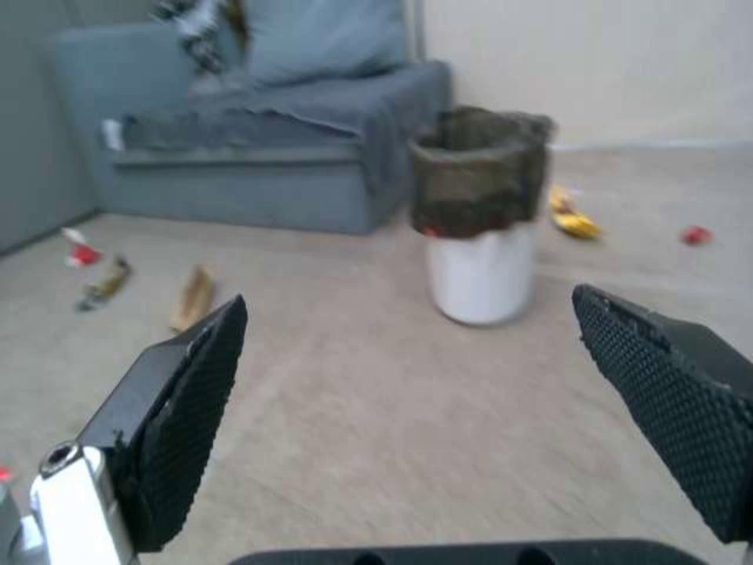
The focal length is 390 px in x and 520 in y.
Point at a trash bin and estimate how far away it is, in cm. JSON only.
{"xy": [482, 163], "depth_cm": 61.9}
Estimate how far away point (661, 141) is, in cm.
142.7
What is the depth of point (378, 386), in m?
0.62
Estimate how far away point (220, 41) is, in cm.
183.7
